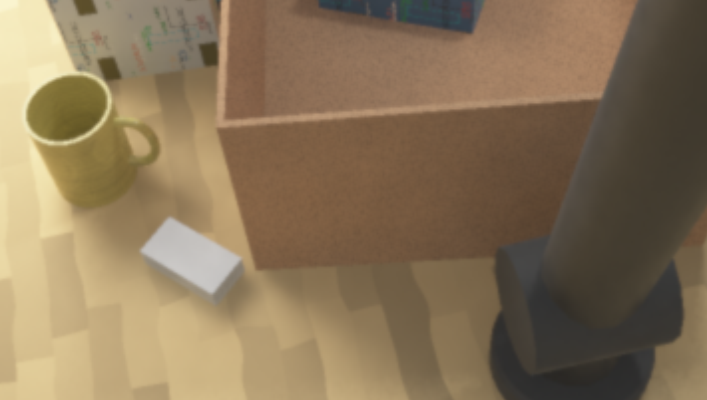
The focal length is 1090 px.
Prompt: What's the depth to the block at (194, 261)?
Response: around 39.3 inches

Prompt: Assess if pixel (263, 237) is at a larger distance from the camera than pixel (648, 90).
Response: yes

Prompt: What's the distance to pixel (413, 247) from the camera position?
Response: around 39.0 inches

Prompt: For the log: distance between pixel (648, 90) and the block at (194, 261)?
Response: around 22.1 inches

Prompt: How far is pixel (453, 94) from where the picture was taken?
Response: around 43.8 inches

